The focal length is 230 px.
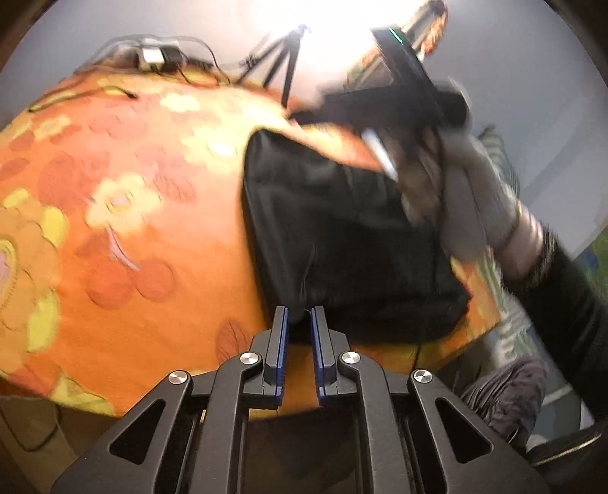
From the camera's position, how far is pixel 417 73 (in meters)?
0.12

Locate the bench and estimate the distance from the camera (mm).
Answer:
(133, 247), 137 mm

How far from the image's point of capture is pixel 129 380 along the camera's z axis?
9.5 centimetres

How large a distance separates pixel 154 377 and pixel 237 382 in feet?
0.27

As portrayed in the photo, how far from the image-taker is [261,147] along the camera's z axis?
24.7 cm

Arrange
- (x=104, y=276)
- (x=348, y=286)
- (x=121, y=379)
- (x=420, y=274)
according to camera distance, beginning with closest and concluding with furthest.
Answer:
(x=121, y=379) < (x=104, y=276) < (x=348, y=286) < (x=420, y=274)

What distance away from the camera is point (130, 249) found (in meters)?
0.14

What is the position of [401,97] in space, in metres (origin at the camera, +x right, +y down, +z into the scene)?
(0.077, -0.117, 0.134)

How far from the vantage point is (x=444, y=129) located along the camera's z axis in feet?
0.47

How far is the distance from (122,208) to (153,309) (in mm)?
91

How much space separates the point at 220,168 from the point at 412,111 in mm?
192

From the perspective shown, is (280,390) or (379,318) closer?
(280,390)

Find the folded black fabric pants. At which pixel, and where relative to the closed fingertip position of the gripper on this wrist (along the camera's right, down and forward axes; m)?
[342, 235], offset (0.043, -0.052, 0.101)

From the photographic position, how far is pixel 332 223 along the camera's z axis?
9.25 inches

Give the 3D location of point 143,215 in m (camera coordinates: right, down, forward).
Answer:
(-0.125, -0.030, 0.154)

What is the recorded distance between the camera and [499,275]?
1.917 feet

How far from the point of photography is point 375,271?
22.5cm

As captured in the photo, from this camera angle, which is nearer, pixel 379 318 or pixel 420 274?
pixel 379 318

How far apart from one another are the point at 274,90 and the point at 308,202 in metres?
0.44
